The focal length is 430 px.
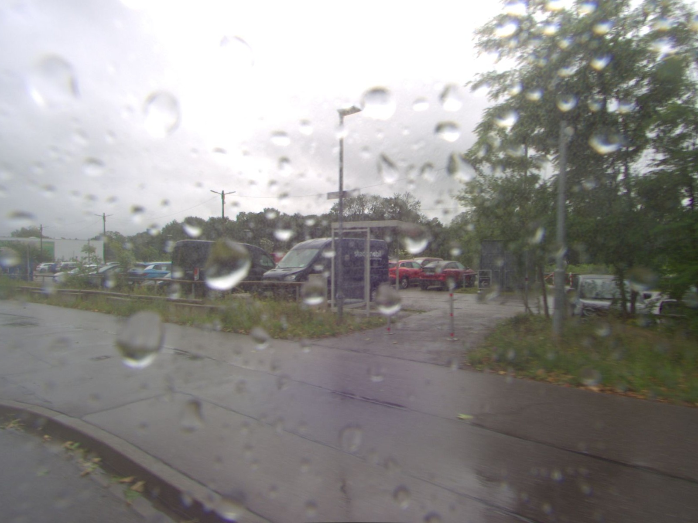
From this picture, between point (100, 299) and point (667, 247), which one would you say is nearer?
point (667, 247)

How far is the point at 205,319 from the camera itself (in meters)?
9.22

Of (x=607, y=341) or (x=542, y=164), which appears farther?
(x=542, y=164)

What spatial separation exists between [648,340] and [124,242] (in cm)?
2002

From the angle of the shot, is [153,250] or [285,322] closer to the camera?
[285,322]

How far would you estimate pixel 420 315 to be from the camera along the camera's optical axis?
39.2 feet

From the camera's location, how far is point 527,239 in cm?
919

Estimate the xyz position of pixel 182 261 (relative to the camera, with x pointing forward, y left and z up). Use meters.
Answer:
(17.46, 6.78, 0.01)

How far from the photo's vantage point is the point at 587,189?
8141mm

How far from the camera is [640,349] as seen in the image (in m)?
5.57

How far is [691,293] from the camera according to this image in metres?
7.47

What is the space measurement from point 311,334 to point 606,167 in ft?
21.3

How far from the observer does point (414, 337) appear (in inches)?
321

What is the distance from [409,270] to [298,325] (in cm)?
1749

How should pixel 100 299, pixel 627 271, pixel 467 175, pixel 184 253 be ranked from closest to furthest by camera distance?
pixel 627 271 < pixel 467 175 < pixel 100 299 < pixel 184 253

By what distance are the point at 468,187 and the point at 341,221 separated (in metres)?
3.51

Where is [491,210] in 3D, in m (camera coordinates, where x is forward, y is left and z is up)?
(10.44, -3.49, 1.19)

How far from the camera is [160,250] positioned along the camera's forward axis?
52.7 m

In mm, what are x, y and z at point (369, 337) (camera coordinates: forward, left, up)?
(7965, -383, -1364)

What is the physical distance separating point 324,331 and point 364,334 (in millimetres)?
915

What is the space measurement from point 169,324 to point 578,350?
7.96m

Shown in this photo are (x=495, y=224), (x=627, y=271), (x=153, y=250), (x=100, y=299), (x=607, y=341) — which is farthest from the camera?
(x=153, y=250)

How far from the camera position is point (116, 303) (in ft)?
42.4
